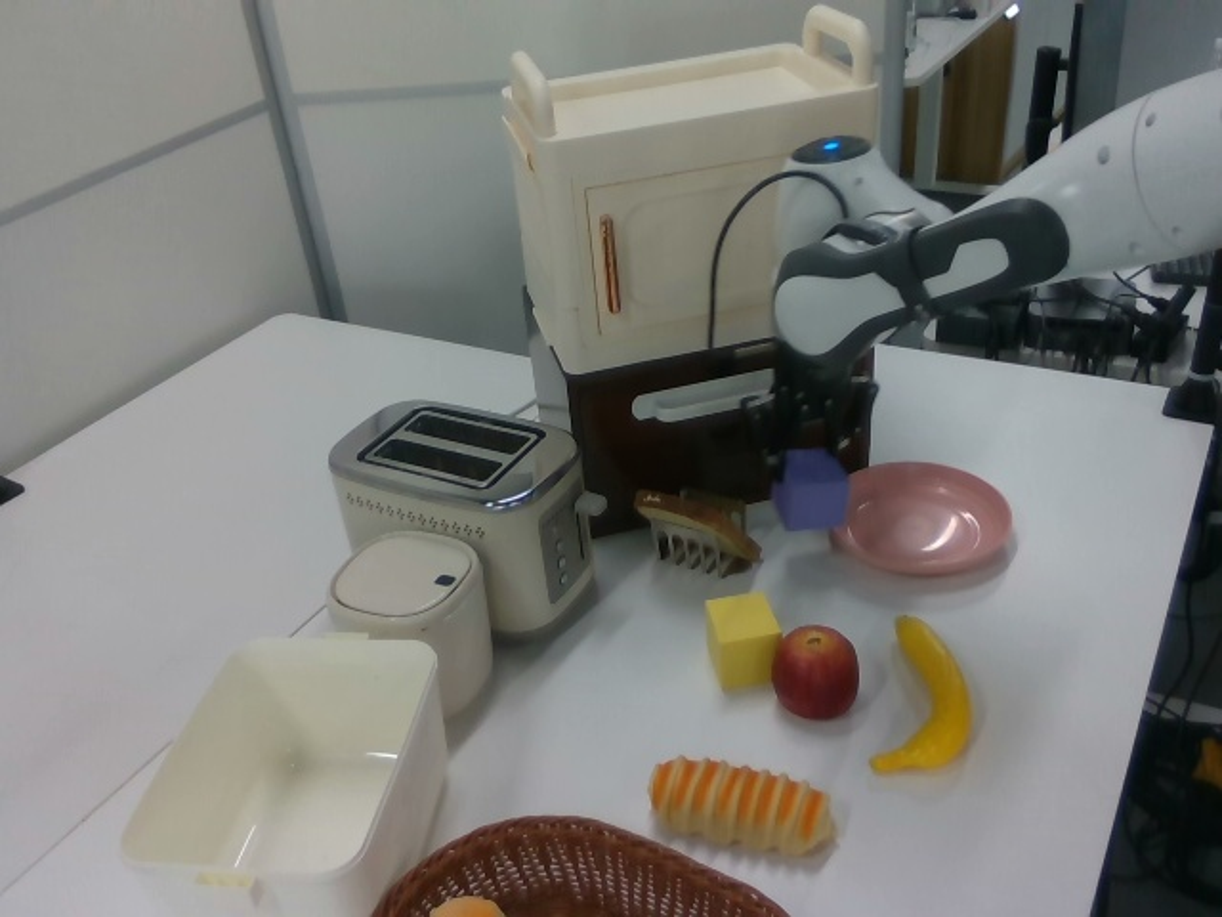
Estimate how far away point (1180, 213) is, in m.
0.721
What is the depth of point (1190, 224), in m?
0.723
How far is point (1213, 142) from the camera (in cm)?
69.0
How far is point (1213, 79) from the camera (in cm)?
70.7
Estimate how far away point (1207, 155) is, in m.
0.693
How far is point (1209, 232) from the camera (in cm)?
72.3
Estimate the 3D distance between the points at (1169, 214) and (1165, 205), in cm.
0.7
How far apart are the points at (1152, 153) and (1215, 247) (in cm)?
7.6
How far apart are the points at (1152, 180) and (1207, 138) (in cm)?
4.0
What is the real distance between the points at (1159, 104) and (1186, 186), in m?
0.060
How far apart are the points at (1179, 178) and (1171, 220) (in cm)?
2.9
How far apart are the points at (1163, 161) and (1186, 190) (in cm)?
2.3
